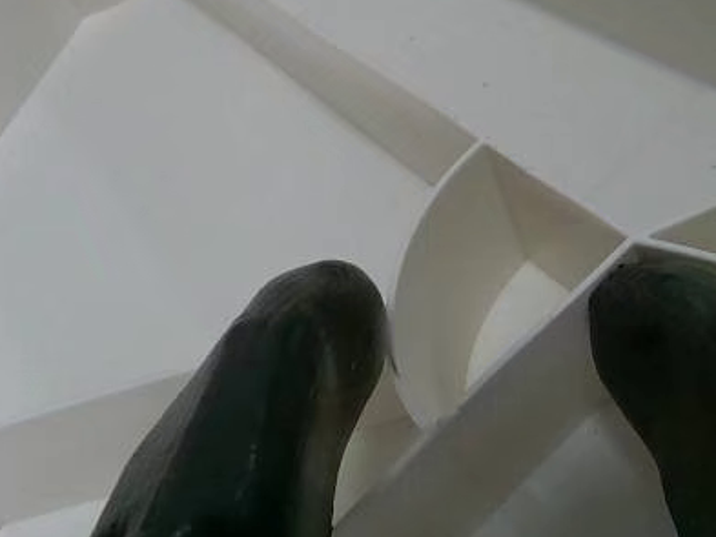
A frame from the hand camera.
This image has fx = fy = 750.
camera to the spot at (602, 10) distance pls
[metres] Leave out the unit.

0.136

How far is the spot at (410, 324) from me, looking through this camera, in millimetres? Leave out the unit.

103

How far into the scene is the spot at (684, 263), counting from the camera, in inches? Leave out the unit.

3.4

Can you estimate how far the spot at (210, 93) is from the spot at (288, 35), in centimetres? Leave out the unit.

3.0

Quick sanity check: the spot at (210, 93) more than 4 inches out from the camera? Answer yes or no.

Yes

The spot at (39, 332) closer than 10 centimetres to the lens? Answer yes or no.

No

